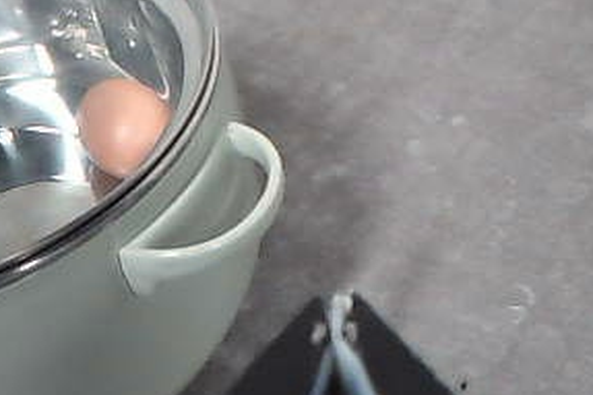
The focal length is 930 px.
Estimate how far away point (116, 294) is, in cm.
32.3
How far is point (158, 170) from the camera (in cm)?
32.2
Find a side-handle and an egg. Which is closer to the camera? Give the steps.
Side-handle: pixel (147, 265), depth ~ 31.6 cm
Egg: pixel (120, 112), depth ~ 42.6 cm
Depths: 31.6 < 42.6
Closer to the camera: side-handle
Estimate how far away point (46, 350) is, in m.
0.317
